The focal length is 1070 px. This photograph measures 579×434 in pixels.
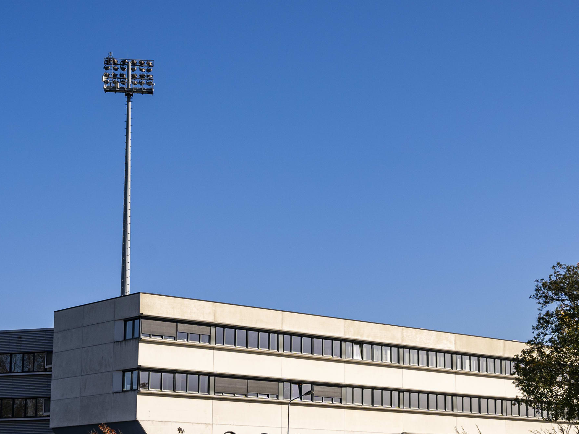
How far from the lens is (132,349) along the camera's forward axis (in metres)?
59.3

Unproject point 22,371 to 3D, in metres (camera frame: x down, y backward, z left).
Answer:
(9.90, -68.89, 17.02)

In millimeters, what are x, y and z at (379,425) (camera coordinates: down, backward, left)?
(13128, -66211, -5634)

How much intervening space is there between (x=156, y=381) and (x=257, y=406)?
644 centimetres

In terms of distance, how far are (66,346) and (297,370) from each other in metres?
13.9

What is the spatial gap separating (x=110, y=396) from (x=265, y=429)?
9.04 m

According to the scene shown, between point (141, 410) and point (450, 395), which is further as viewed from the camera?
point (450, 395)

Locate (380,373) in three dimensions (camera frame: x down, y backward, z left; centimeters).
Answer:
(1000, -6725, -582)

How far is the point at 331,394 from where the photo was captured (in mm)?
64961

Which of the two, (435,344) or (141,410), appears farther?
(435,344)

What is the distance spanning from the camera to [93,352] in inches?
2443

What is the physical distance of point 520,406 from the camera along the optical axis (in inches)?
2894

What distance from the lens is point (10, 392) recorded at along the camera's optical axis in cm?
6886

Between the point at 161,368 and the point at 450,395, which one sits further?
the point at 450,395

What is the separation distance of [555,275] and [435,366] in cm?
2947

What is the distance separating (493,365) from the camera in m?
73.0

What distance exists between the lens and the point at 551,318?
4134 cm

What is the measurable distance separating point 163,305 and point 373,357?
1491 centimetres

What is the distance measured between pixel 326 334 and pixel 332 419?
522 centimetres

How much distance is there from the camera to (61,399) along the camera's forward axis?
63.9 metres

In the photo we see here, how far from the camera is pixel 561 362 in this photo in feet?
134
